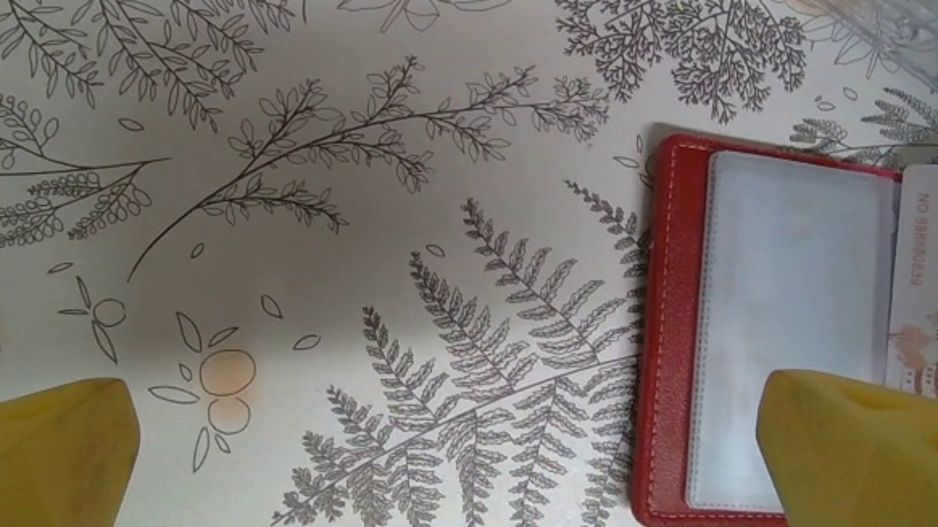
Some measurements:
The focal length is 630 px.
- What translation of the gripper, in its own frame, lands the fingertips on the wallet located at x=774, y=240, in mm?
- Right 97 mm / down 25 mm / forward 86 mm.
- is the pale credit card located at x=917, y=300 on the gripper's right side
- Yes.
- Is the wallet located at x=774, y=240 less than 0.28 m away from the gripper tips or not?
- Yes.
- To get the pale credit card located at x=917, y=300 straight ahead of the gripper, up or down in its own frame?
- Down.
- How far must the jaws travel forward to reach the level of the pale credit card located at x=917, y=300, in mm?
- 82 mm.
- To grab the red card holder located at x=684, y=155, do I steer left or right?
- Right.
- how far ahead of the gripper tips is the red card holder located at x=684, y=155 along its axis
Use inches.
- 3.6 in.
